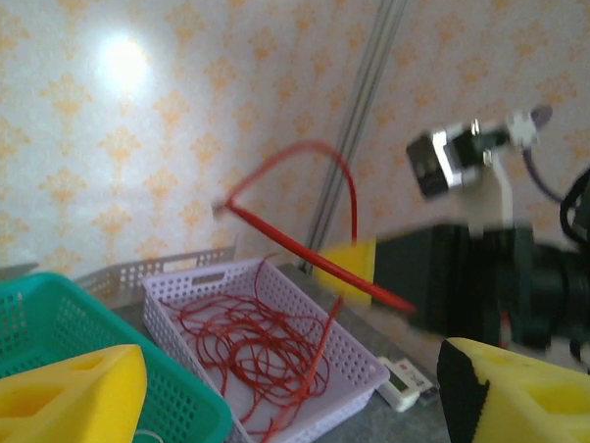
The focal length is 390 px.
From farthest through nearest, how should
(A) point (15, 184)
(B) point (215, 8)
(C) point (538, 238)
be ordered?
(C) point (538, 238), (B) point (215, 8), (A) point (15, 184)

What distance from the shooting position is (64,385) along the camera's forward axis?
7.2 centimetres

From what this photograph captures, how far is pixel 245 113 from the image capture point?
2.194ft

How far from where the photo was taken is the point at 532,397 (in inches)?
2.75

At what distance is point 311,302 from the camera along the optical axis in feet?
2.239

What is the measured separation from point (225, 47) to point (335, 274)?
504mm

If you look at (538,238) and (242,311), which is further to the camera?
(242,311)

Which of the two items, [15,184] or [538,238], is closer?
[15,184]

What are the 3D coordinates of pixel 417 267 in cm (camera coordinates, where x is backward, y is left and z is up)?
(-20.1, -6.3, -2.4)

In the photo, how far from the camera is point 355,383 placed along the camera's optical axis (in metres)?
0.614

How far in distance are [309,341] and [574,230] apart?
51.9 cm

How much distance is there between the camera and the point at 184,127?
0.605m

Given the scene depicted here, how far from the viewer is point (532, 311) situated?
0.208 m

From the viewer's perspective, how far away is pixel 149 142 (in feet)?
1.896

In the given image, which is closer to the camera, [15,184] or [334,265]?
[334,265]

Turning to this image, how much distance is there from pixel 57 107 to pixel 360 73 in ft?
1.877

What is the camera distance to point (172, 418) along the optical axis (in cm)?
44.1

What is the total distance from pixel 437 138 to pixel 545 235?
1.714ft

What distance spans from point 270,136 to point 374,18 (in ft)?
1.055

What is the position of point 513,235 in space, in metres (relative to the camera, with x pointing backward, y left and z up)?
(-0.189, -0.107, -0.007)

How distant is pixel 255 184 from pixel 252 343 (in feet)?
0.989

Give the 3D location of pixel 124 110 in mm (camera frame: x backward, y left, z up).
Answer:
(-531, 238, 155)

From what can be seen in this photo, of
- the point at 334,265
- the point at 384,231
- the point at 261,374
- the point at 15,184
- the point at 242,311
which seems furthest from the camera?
the point at 384,231
